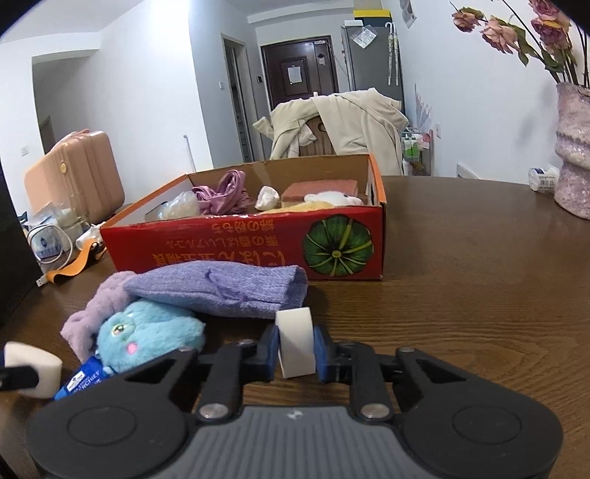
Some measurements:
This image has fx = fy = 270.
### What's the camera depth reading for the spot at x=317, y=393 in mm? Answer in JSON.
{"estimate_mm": 150}

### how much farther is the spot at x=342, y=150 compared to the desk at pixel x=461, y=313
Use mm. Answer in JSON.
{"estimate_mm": 740}

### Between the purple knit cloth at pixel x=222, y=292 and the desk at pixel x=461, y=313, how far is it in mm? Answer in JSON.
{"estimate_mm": 177}

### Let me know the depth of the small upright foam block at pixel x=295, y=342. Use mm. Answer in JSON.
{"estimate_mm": 138}

